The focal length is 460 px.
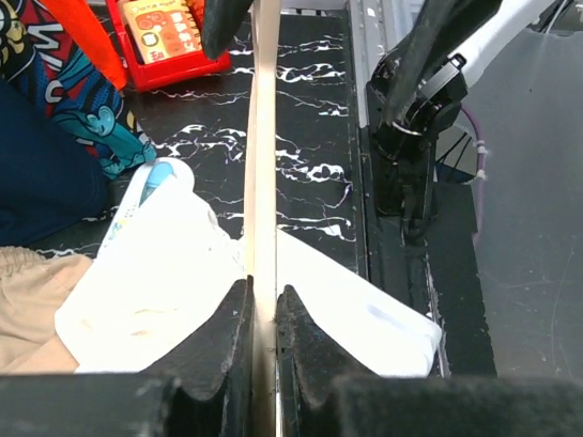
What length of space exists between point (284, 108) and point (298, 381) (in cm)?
54.9

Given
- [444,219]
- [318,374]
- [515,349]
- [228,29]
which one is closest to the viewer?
[318,374]

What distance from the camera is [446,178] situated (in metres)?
0.550

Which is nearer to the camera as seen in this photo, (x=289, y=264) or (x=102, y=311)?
(x=102, y=311)

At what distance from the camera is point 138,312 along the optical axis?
1.215 feet

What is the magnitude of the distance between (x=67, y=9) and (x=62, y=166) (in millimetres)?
161

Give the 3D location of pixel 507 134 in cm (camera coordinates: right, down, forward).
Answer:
(27.6, -10.8, 60.6)

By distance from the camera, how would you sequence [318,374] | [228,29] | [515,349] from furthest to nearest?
[515,349]
[228,29]
[318,374]

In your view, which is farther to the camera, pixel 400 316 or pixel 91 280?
pixel 400 316

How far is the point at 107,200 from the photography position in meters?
0.510

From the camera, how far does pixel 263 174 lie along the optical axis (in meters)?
0.145

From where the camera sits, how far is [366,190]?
0.543m

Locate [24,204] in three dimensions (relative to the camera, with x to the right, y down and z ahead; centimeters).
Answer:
(-27.4, -1.4, 46.0)

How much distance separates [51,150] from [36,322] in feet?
0.523

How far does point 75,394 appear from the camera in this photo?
0.104 ft

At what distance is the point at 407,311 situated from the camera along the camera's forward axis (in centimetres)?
46.8

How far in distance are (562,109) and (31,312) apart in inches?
26.87

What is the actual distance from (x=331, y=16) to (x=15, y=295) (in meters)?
0.553

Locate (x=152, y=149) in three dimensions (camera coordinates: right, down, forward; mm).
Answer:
(-157, -78, 519)

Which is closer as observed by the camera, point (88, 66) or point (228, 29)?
point (228, 29)

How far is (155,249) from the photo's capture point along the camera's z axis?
40.8 cm

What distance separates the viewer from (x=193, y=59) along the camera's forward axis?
56.6 cm

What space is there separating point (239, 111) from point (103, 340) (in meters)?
0.333
